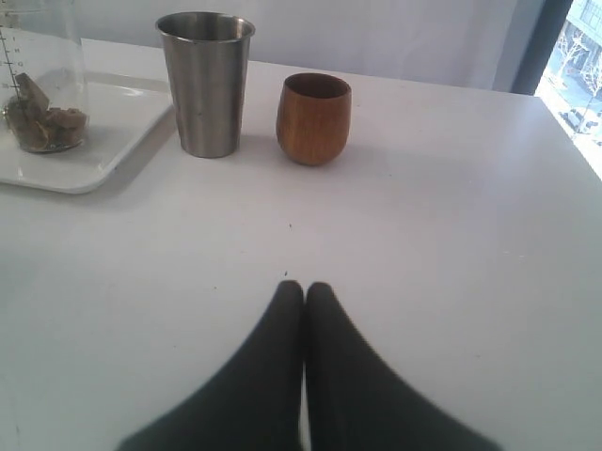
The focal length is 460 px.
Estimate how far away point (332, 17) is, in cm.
71.5
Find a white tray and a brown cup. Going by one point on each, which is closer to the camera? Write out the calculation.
White tray: pixel (128, 105), depth ≈ 56.9 cm
Brown cup: pixel (314, 110), depth ≈ 44.3 cm
Depths: 44.3 < 56.9
Closer: brown cup
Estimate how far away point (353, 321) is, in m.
0.324
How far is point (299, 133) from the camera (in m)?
0.461
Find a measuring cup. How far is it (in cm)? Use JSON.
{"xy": [42, 82], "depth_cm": 42.5}
